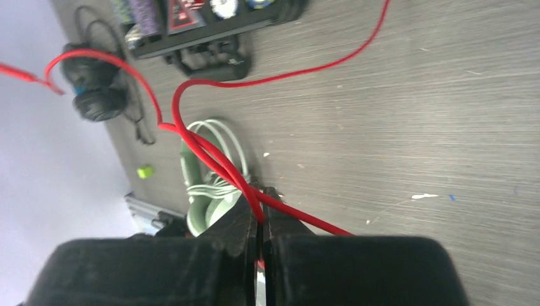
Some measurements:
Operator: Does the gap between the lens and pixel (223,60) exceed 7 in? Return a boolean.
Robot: true
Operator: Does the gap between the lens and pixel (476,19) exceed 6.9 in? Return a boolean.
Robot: true
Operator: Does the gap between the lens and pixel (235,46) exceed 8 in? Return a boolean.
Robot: true
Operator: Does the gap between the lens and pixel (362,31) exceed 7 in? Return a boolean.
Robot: true
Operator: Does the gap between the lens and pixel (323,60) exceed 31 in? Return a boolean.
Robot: false
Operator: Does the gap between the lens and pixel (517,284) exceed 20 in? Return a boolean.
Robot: false
